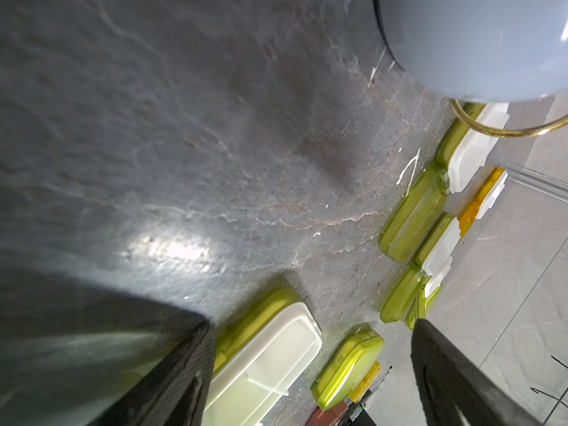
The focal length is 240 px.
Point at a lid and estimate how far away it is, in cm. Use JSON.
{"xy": [441, 242], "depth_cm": 26.7}
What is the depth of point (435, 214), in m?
0.218
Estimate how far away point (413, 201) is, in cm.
16.6
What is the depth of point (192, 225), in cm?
7.0
